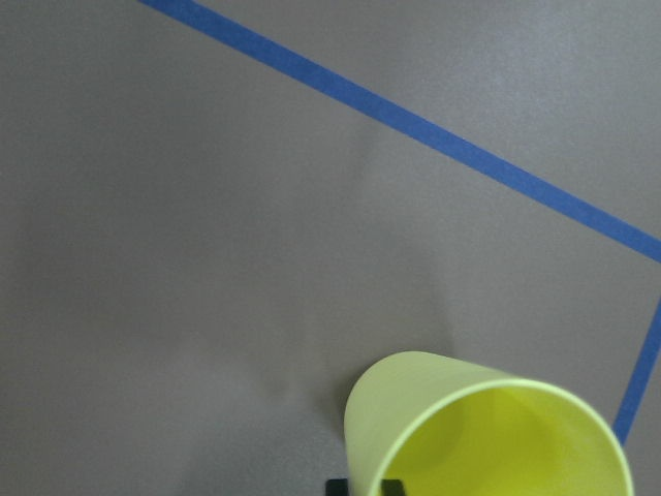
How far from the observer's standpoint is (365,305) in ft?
0.656

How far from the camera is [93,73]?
0.181 m

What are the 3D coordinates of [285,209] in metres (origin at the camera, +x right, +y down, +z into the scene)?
(-0.018, -0.017, 0.194)

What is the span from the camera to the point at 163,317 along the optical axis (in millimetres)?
186

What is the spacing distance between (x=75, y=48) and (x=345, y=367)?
0.162 meters

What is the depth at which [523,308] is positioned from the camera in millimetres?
213

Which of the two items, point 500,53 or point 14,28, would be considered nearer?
point 14,28

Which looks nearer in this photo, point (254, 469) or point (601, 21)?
point (254, 469)

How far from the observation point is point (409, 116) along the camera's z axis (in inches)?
8.02

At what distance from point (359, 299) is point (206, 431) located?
80 mm

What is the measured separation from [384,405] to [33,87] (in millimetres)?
172

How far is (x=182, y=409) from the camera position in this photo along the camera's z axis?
0.187 metres

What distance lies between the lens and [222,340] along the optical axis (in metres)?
0.190

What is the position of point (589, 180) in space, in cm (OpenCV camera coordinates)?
(11.8, -3.2, 21.9)

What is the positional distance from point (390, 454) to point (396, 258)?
0.084 m

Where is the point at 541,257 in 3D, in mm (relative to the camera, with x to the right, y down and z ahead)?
(94, 3, 215)

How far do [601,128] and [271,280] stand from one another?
166 millimetres

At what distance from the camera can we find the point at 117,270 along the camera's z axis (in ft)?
0.599

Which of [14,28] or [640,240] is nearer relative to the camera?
[14,28]

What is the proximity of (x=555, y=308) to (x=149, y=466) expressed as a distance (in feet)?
0.599

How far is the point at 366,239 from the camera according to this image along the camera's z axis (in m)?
0.200
